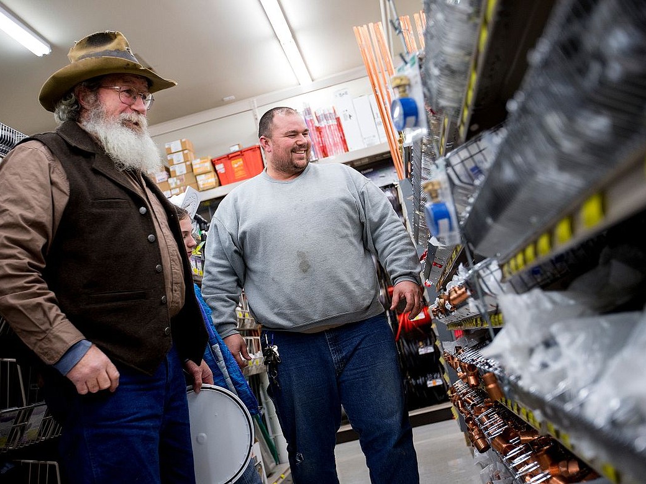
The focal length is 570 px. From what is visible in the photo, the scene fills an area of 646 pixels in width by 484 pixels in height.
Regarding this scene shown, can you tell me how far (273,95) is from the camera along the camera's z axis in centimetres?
627

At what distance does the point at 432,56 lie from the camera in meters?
1.13

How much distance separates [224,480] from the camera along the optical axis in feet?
6.94

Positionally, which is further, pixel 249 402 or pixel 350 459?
pixel 350 459

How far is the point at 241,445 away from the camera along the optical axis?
2.13m

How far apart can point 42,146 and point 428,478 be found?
8.56 ft

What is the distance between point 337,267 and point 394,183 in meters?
3.20

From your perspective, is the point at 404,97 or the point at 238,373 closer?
the point at 404,97

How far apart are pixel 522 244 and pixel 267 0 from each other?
4.21m

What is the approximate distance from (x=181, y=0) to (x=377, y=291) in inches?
122

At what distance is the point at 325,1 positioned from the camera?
4.81 metres

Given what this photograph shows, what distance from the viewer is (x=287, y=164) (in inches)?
101

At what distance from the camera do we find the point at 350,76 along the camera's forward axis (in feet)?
20.5

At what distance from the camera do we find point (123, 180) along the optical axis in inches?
73.2

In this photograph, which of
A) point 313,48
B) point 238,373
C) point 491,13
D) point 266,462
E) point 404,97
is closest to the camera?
point 491,13

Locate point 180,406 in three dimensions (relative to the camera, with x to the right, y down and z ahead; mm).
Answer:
(-480, 555, 1903)

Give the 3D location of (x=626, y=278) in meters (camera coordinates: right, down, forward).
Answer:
(0.48, 0.06, 0.91)

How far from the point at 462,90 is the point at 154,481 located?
134cm

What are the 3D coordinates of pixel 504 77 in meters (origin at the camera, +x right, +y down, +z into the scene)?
(0.37, -0.33, 1.15)

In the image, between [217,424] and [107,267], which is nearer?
[107,267]

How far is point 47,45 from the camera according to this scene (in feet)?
14.8

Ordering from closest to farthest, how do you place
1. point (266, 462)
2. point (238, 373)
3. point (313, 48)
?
point (238, 373), point (266, 462), point (313, 48)

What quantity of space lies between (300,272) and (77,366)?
101 centimetres
